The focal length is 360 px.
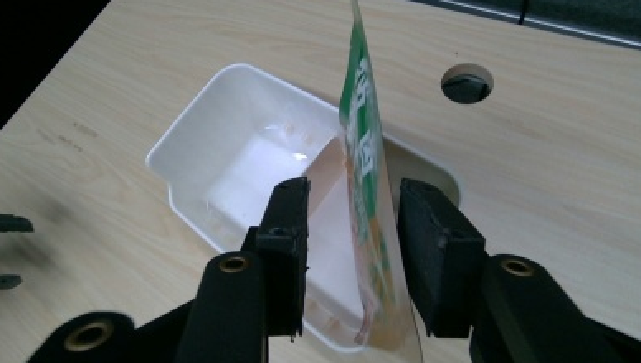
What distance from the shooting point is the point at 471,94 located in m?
0.38

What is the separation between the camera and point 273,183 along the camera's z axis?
1.205 ft

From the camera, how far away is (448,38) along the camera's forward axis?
383 mm

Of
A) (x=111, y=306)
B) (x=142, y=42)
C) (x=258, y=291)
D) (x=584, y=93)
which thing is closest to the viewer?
(x=258, y=291)

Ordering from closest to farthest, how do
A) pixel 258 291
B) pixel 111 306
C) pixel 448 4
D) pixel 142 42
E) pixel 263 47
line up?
pixel 258 291
pixel 111 306
pixel 263 47
pixel 142 42
pixel 448 4

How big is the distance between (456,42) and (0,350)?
0.58m

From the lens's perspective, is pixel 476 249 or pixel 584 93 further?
pixel 584 93

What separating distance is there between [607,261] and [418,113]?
0.20m

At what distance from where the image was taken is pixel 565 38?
13.81 inches

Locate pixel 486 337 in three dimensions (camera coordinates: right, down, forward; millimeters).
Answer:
(32, 30, 68)

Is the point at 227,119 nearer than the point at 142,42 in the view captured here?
Yes

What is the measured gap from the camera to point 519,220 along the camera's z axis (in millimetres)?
302

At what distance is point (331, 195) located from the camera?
1.144 ft

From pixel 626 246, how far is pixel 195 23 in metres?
0.53

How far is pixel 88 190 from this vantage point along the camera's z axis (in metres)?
0.43

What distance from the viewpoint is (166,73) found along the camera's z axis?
0.47m

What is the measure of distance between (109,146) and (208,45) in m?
0.18

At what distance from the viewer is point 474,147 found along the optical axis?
33.3cm

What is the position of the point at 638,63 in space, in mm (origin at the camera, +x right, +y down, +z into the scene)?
(289, -107, 325)

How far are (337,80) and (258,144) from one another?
11.3 centimetres

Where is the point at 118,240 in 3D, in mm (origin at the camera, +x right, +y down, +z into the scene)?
(-222, 65, 391)

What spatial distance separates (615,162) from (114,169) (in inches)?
20.14

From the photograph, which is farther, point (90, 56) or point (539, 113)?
point (90, 56)
